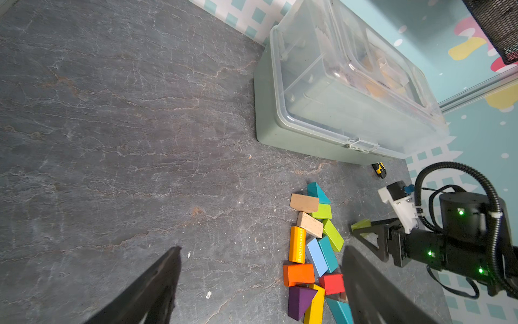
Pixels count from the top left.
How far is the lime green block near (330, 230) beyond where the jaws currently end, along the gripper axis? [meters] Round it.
0.22 m
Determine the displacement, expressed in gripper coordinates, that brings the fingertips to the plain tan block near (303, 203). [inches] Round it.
right: 3 in; down: 6 in; forward: 9 in
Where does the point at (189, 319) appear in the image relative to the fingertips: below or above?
below
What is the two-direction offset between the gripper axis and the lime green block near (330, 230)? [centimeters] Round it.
right: 15 cm; down: 23 cm
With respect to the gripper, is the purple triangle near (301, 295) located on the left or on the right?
right
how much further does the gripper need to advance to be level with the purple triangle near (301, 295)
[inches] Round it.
4 in
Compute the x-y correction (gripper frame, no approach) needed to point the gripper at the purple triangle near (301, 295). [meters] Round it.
right: 0.07 m; down: 0.24 m
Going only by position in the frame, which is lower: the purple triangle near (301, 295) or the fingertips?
the purple triangle near (301, 295)
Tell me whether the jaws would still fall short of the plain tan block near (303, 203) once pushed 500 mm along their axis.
no
